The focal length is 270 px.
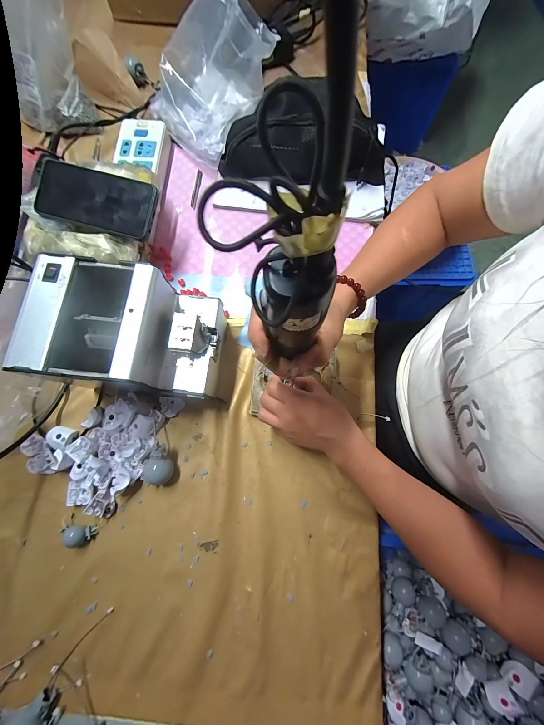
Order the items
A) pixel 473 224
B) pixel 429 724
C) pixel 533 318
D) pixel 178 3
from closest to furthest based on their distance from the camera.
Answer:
1. pixel 533 318
2. pixel 473 224
3. pixel 429 724
4. pixel 178 3

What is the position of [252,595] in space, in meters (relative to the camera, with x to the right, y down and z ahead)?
(-0.024, 0.294, 0.340)

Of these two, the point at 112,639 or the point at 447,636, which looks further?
the point at 447,636

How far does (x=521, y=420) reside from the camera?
0.17 metres

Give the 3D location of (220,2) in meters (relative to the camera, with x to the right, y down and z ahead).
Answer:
(-0.081, -0.564, 0.424)

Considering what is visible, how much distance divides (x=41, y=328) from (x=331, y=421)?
30.9 cm

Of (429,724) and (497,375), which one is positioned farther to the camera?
(429,724)

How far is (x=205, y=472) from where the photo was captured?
371mm

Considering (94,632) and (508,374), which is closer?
(508,374)

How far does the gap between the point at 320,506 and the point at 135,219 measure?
18.35 inches

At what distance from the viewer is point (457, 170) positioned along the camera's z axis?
0.27 metres

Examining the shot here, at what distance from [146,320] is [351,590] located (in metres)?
0.41

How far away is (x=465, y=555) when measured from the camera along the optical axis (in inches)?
9.81

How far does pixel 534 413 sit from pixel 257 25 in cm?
72.4

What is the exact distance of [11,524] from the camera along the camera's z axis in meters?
0.36

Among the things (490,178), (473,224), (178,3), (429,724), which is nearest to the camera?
(490,178)

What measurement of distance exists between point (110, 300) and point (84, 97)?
54.8 centimetres

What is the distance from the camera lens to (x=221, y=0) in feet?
1.38

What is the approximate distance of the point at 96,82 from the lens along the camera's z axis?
0.53 m

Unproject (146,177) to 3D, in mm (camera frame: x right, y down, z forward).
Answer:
(-193, -286, 417)

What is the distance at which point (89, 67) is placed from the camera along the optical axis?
0.51 m

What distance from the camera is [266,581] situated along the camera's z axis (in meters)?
0.34

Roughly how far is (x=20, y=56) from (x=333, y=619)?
1.02 meters
